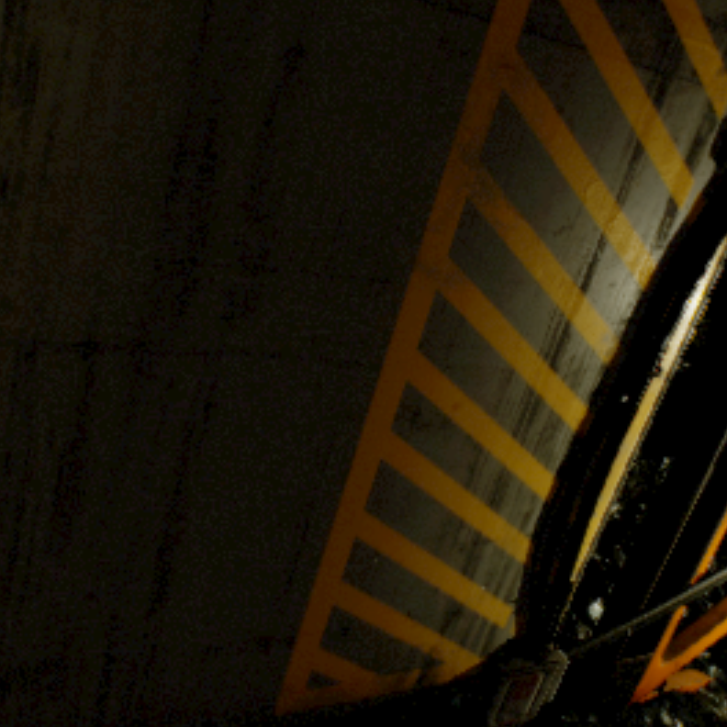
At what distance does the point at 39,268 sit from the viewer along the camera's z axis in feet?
10.7

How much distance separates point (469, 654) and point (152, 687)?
220 cm

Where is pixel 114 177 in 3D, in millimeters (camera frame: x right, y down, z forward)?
(-928, -691, 3240)

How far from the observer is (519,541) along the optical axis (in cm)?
552

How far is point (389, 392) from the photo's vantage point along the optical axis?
14.5 ft

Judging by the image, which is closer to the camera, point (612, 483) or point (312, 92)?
point (312, 92)

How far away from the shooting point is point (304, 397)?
416 cm

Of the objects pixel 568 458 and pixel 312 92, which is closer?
pixel 312 92

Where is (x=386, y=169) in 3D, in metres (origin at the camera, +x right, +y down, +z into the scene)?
(0.10, -0.84, 3.79)

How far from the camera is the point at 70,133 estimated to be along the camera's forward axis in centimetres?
309

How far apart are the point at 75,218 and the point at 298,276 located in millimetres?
995

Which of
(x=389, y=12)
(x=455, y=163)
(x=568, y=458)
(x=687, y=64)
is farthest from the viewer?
(x=568, y=458)

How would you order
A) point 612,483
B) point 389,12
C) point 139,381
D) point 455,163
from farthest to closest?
point 612,483, point 455,163, point 139,381, point 389,12

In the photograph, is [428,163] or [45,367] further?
[428,163]

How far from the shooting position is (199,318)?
3.69 m

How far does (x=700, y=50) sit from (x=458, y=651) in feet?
12.6

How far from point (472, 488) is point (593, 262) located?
4.71 ft

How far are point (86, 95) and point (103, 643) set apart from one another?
262 centimetres

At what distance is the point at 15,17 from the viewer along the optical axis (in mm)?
2839

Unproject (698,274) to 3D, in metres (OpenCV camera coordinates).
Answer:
(1.87, -0.50, 4.99)

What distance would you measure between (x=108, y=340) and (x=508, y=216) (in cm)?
196

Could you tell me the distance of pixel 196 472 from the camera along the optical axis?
4064mm

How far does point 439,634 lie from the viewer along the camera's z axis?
5.58 m
